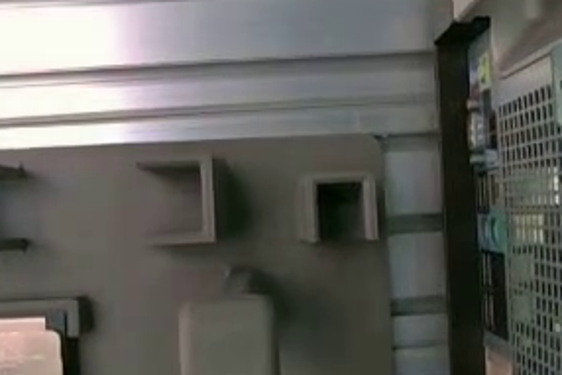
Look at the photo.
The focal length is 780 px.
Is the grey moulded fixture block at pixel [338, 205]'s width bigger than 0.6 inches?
Yep
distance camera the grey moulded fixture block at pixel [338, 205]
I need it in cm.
36 centimetres
